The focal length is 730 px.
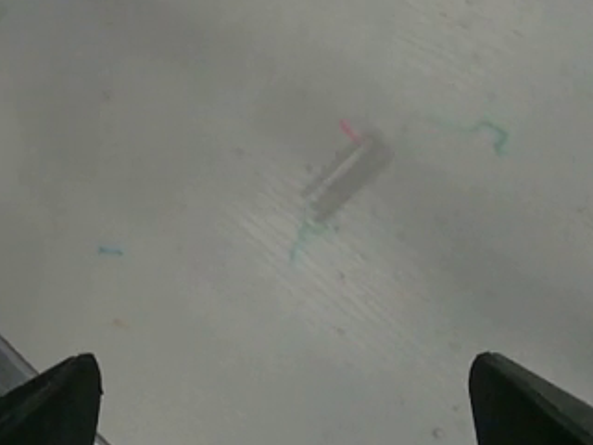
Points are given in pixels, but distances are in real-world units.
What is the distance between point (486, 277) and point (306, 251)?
7.9 cm

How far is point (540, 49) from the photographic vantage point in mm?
282

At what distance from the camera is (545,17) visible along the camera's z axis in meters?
0.28

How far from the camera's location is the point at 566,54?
27.8 centimetres

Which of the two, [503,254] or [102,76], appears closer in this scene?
[503,254]

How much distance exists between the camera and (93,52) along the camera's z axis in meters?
0.38

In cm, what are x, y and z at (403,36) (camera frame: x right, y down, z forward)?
(4.4, -7.7, 30.6)

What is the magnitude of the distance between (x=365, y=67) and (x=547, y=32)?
7.4 cm

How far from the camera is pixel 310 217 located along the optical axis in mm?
322

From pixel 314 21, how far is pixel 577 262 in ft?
0.50

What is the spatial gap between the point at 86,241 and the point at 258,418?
131 millimetres

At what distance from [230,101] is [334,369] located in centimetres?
13.2

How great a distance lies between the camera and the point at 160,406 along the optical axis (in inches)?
13.95

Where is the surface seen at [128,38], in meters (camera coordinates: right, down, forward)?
(-0.085, -0.093, 0.371)

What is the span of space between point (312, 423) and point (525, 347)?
0.10 metres

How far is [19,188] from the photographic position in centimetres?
40.1

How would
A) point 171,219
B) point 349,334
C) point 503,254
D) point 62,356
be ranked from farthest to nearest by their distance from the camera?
1. point 62,356
2. point 171,219
3. point 349,334
4. point 503,254

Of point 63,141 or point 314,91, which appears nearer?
point 314,91

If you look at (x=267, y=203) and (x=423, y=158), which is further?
(x=267, y=203)

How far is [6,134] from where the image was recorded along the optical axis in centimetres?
40.8

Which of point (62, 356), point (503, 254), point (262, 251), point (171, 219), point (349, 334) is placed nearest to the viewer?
point (503, 254)

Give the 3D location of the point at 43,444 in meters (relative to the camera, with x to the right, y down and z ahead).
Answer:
(-0.038, 0.034, 0.109)

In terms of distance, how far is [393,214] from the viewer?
12.02 inches
